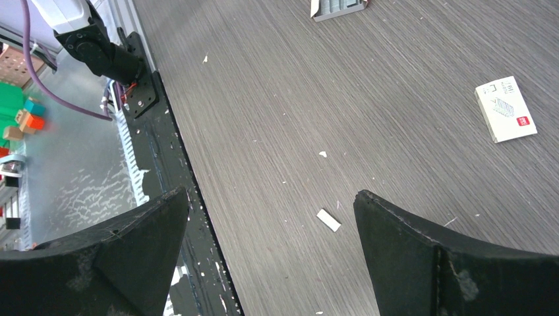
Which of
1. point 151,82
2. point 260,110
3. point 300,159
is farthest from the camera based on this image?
point 151,82

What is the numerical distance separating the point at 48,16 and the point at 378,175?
502 mm

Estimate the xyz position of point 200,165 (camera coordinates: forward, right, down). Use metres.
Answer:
(0.448, -0.118, 0.006)

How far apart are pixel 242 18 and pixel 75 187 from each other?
0.483 m

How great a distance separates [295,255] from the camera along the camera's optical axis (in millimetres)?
347

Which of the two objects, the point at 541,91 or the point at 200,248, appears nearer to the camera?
the point at 541,91

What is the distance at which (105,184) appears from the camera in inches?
21.60

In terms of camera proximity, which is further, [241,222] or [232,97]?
[232,97]

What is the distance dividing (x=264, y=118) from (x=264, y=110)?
0.040ft

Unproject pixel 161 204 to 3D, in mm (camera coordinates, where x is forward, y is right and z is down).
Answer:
(117, -47, 18)

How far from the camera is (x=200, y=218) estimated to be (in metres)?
0.427

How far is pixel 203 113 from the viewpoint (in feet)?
1.537

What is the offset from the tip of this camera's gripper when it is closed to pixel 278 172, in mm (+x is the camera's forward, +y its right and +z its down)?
(232, 6, -3)

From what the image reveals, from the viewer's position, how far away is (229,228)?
1.314 feet

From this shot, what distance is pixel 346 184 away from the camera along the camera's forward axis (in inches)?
13.23

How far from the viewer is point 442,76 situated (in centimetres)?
31.0

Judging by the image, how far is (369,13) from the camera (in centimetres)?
36.5

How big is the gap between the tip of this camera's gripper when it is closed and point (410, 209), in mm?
211

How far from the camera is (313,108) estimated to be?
376mm

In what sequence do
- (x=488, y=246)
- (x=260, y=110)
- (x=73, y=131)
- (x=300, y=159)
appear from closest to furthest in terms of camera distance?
(x=488, y=246)
(x=300, y=159)
(x=260, y=110)
(x=73, y=131)

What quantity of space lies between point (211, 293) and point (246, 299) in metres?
0.057

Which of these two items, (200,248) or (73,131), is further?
(73,131)

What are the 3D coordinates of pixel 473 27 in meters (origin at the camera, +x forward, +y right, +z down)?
(0.304, 0.213, -0.145)

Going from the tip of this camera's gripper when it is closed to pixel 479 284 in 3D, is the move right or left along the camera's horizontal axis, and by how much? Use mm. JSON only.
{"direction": "right", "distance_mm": 46}

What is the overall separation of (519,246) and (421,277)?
9.73 inches

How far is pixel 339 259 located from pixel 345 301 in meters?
0.044

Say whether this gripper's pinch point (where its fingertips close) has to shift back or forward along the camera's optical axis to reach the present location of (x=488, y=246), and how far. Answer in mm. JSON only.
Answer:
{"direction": "back", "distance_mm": 74}
